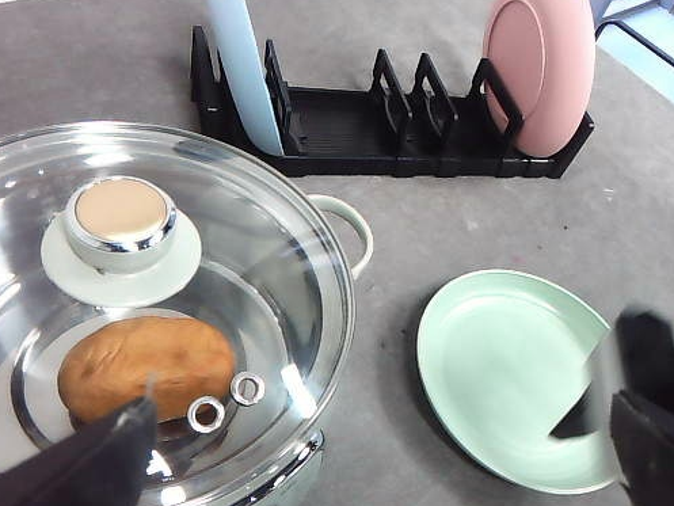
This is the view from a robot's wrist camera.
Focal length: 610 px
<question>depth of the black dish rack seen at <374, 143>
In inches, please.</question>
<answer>It's 26.1 inches away.</answer>
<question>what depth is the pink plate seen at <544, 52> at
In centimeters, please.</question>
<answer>I'd estimate 56.8 centimeters.</answer>
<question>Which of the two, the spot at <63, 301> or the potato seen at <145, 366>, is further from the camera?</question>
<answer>The spot at <63, 301> sits farther back.</answer>
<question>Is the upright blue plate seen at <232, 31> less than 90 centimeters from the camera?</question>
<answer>Yes</answer>
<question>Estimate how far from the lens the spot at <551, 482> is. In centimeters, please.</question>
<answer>The camera is 45.1 centimeters from the spot at <551, 482>.</answer>
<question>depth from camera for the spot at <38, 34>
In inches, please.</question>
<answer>The spot at <38, 34> sits about 26.2 inches away.</answer>
